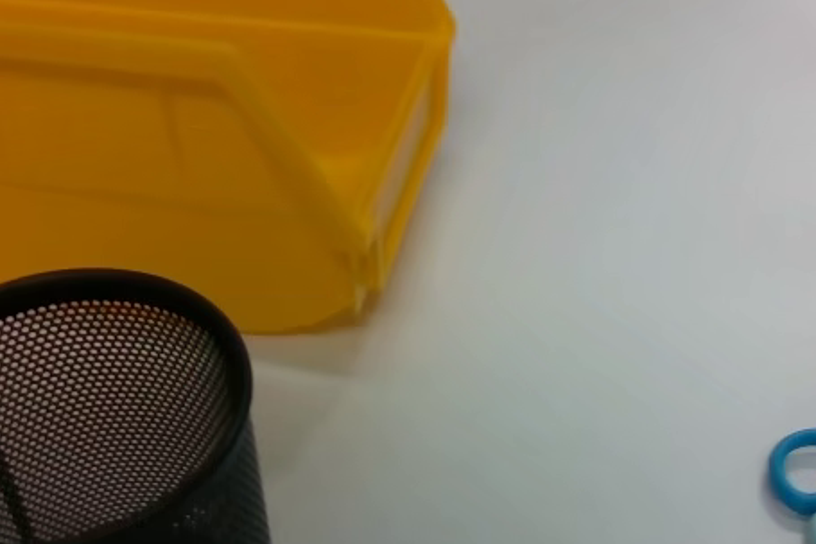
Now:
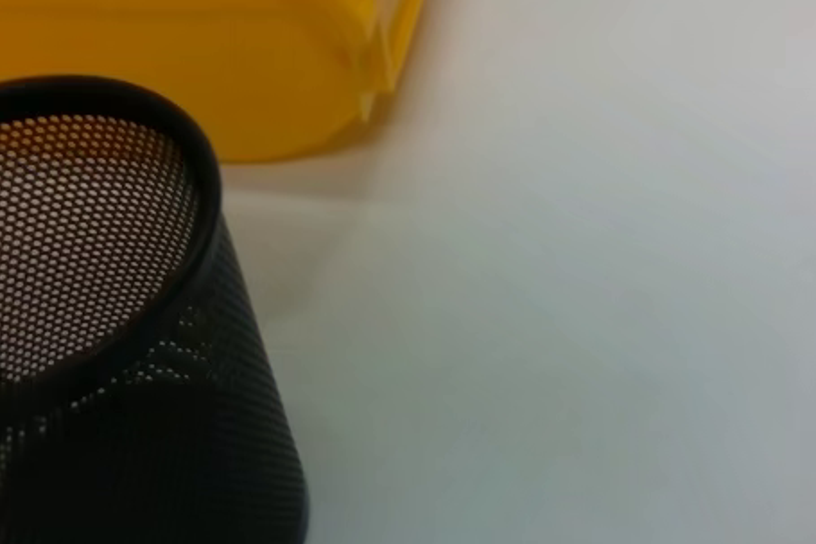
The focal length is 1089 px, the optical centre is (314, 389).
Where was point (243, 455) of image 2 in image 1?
out of view
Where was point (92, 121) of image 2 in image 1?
[138, 308]
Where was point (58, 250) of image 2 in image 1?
[89, 408]
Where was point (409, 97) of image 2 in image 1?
[395, 290]
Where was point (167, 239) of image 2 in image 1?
[189, 410]
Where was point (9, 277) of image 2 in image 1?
[43, 427]
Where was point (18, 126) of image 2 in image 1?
[75, 306]
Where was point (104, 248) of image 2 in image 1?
[129, 410]
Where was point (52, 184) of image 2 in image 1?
[94, 353]
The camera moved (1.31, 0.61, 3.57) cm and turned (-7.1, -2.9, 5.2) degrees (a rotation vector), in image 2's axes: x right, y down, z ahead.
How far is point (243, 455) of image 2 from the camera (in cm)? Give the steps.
Same point in image 1: out of view, so can't triangulate
Depth ≈ 21.8 cm
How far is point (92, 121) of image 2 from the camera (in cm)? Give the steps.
Same point in image 1: (138, 308)
Lens distortion: small
Corrected for the turn = (138, 308) rotated by (7.1, 2.9, -5.2) degrees = (179, 186)
Parallax in x = 179 - 92 = 87 px
Pixels from centre = 179 - 314 = -135 px
Depth = (focal length × move right - pixels from centre × move ahead) / parallax = (1089 × 1.31 - (-135) × 3.57) / 87 = (1426.59 - (-481.95)) / 87 = 1908.54 / 87 = 21.9 cm
